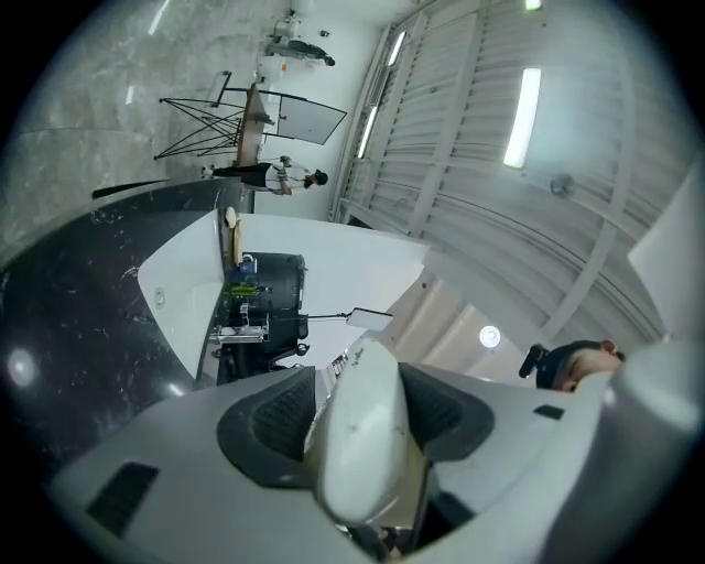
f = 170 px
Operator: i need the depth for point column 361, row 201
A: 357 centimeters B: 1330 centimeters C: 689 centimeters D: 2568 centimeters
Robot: A
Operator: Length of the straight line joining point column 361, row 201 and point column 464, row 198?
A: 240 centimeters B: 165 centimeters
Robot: A
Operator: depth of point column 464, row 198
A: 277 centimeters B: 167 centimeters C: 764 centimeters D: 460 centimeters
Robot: B
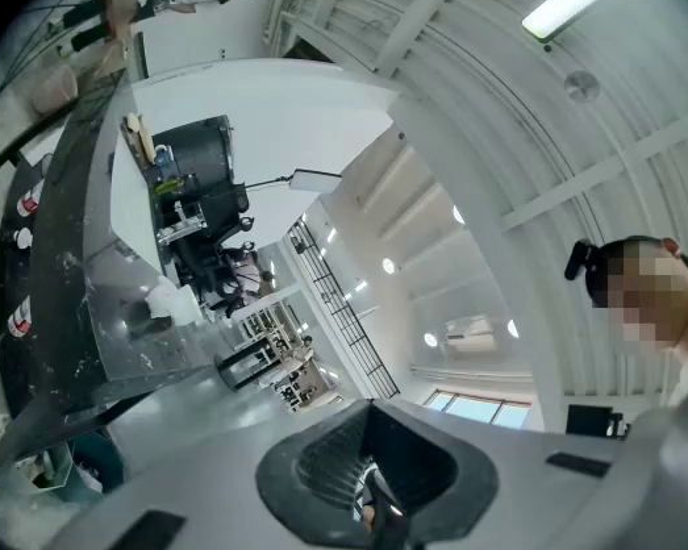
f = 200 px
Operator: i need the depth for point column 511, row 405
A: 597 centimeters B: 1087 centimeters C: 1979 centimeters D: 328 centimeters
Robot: D
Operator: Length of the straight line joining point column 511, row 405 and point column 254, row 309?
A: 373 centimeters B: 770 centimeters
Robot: B
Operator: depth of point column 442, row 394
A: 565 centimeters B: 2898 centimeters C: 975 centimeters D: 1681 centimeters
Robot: A
